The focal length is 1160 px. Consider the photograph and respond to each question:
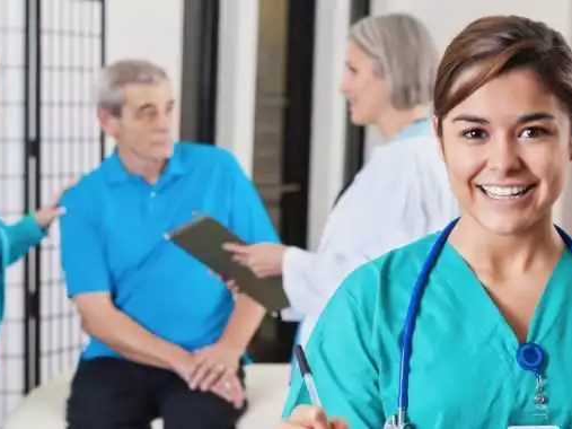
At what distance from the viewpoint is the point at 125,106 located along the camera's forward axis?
7.85 feet

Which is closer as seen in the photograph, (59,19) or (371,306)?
(371,306)

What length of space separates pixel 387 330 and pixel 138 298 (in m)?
1.39

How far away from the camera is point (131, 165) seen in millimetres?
2438

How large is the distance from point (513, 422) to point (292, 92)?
6.18 feet

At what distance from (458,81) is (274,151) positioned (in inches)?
69.4

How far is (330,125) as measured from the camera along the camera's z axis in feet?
9.70

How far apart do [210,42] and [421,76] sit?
61 centimetres

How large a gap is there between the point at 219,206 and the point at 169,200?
0.13 metres

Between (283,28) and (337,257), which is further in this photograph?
(283,28)

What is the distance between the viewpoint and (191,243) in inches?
94.8

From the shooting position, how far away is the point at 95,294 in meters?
2.43

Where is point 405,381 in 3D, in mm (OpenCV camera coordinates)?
(112, 156, 1085)

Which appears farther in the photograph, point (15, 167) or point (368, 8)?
point (368, 8)

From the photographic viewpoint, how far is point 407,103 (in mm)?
2195

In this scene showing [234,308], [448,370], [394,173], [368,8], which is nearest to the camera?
[448,370]

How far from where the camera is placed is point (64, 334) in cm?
245

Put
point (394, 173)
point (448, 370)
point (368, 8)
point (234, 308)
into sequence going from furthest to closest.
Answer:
point (368, 8), point (234, 308), point (394, 173), point (448, 370)

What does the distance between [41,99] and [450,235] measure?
4.31 feet

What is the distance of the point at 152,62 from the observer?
2.42m

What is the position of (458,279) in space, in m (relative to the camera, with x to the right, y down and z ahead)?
(0.17, 0.06, 1.15)

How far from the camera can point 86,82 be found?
2.38 meters

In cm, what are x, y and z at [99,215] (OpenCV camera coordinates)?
(-39, 0, 243)
